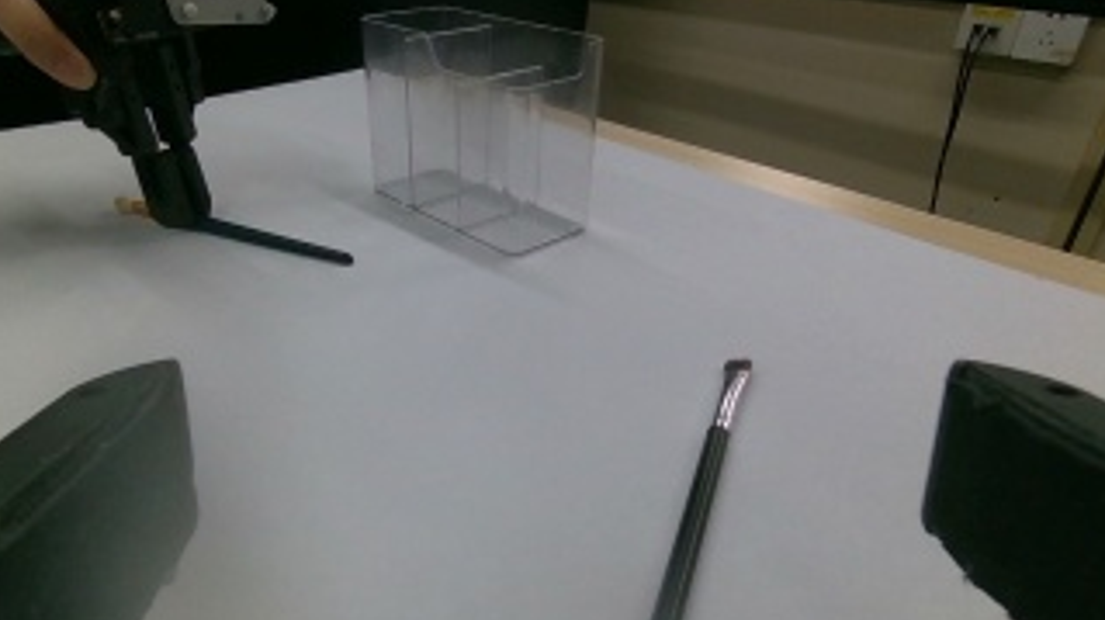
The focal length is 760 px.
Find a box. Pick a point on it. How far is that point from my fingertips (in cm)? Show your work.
Where the fingertips would meet: pixel (546, 379), depth ≈ 11.2 cm
Box: pixel (479, 81), depth ≈ 34.7 cm
Ahead = object depth − fingertip depth = 34.7 − 11.2 = 23.5 cm
Right of the fingertips ≈ -1.2 cm
Down from the fingertips ≈ -12.4 cm
Total distance = √(ahead² + right² + down²) = √(23.5² + (-1.2)² + (-12.4)²) = 26.6 cm
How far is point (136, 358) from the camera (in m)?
0.300
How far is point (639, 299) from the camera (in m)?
0.344
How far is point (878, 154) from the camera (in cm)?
139.3
